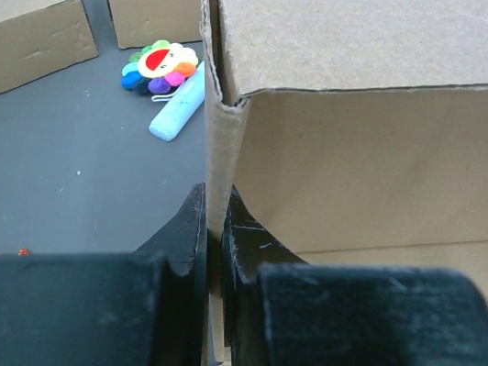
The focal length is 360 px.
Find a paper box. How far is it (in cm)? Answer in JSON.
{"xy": [2, 22], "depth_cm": 28.7}
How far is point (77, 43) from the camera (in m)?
0.333
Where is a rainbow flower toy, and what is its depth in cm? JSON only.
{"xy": [157, 70], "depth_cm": 31.7}
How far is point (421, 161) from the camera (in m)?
0.170
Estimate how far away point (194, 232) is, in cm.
9.3
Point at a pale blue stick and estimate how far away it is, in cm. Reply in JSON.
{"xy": [187, 99], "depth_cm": 30.0}
